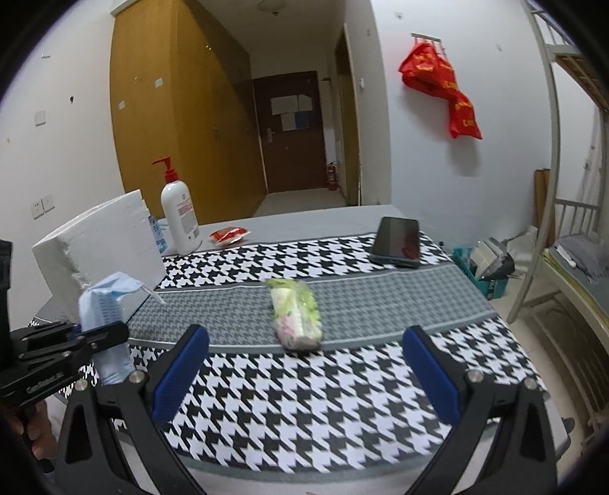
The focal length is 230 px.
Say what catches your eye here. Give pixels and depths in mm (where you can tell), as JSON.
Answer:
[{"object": "foam block", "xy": [99, 247]}, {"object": "black phone", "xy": [398, 240], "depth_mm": 359}, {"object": "red packet", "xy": [228, 235], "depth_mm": 425}]

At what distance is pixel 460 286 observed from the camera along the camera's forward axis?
0.256 metres

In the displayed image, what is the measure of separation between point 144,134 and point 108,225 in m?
1.465

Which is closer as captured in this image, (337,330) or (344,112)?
(337,330)

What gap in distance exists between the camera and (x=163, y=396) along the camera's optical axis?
6.0 cm

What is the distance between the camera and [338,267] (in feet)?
1.092

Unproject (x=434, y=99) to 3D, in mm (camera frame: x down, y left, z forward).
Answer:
(-904, -731, 941)

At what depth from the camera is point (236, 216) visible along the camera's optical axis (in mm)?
2341

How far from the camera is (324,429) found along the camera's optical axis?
0.463 feet

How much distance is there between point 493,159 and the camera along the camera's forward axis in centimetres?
106.8

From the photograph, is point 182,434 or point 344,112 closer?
point 182,434

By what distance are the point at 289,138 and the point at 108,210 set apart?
146.35 inches

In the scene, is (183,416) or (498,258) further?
(498,258)

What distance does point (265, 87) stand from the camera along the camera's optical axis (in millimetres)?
2976

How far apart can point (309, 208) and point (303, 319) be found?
9.339 feet

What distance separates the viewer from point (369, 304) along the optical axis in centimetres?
25.8

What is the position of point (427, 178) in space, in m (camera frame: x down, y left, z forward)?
(-0.477, -0.722, 1.188)

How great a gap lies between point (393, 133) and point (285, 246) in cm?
107.4
